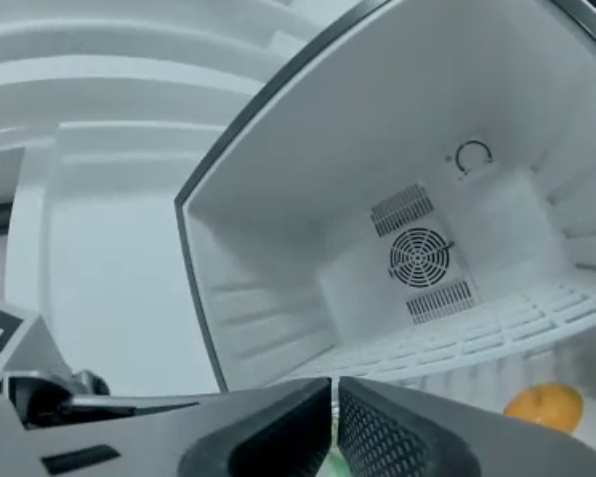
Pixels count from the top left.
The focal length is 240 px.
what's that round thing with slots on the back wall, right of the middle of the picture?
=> it's a round vent grille that looks like a fan cover.
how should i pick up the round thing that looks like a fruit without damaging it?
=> close the gripper gently around its sides and don't squeeze hard, since it could bruise if it's real fruit.
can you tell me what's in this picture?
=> it's a tilted view from a gripper looking into an open, mostly empty white mini fridge with a vent on its back wall, a white slotted shelf, and an orange-yellow fruit-like object near the lower right.
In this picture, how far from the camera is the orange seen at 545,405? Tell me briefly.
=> Its depth is about 11.9 centimeters.
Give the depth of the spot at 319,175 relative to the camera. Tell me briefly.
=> About 30.5 centimeters.
